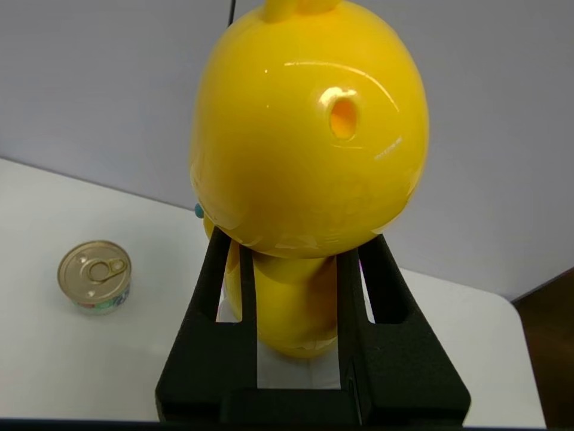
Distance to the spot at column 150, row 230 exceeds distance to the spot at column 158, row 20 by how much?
around 16.3 cm

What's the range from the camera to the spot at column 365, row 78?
around 7.4 cm

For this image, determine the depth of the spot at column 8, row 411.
around 30.7 cm

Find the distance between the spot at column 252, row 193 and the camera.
around 7.9 cm

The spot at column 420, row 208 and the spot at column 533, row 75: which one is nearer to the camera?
the spot at column 533, row 75

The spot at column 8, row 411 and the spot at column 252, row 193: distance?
around 36.6 cm

